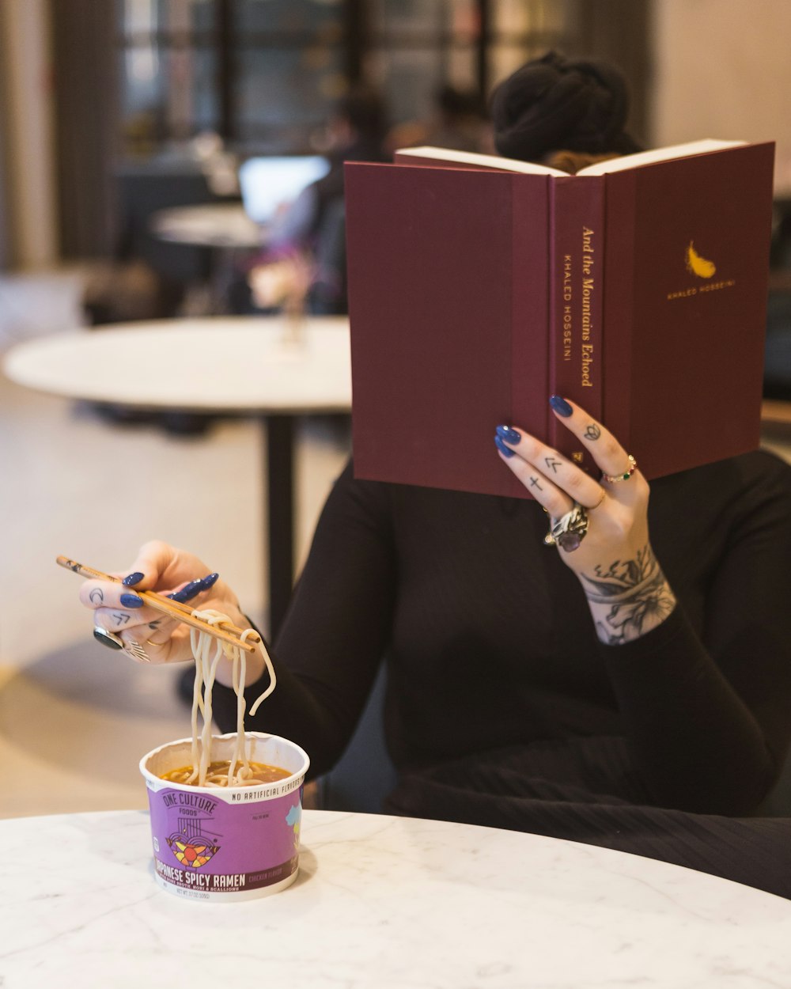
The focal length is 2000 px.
Q1. How far is the hardcover book from where the picture was taken (m)?
A1. 1.4 m

Q2. From the viewpoint of this shot, is the surface at (519,624) under 1 m away?
A2. no

Q3. Give me the direct distance from the wooden chopstick at (170,608) to the hardcover book at (557,307). Use m.
A3. 0.4 m

Q4. Distance, the noodle cup at (225,823) to the surface at (519,624) (m)?
A4. 0.5 m

Q5. In this image, which is closer: the noodle cup or the surface at (395,223)?
A5. the noodle cup

Q6. what is distance of the wooden chopstick at (170,608) to the camera
Use m.
A6. 1.4 m

